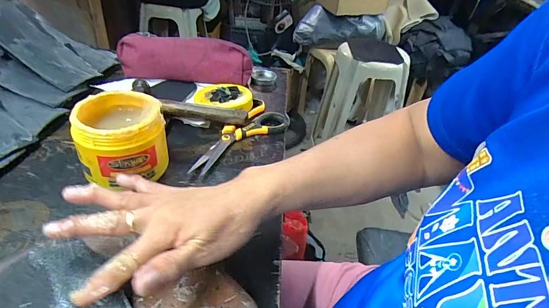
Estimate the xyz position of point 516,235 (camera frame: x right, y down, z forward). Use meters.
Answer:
(0.119, 0.040, 0.170)

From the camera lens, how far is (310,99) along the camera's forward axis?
2.079m

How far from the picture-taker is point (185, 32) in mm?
1740

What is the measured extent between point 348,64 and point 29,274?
115.8cm

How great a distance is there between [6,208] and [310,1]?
1823 mm

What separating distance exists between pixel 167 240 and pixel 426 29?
1.681 meters

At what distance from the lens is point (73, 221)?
0.904 ft

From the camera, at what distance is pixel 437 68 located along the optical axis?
155.5 cm

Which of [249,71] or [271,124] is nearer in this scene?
[271,124]

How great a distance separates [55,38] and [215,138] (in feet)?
1.125

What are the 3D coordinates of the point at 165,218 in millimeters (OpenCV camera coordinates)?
(-88, 52, 277)

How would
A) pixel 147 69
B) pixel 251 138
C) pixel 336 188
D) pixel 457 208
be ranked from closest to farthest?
pixel 457 208 < pixel 336 188 < pixel 251 138 < pixel 147 69

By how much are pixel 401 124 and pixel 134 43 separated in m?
0.455

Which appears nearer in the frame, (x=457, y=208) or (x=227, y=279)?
(x=457, y=208)

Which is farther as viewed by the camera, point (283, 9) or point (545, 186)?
point (283, 9)

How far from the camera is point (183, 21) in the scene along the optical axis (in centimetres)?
167.1

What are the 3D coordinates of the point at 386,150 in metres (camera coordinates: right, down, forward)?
(0.113, -0.004, 0.346)

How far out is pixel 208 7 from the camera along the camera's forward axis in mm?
1691

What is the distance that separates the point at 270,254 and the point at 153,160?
16.8 centimetres

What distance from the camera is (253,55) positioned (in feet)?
5.274

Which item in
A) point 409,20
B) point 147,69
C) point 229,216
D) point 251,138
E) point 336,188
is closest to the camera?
point 229,216

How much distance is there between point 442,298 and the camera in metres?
0.190

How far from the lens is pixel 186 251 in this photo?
26.2cm
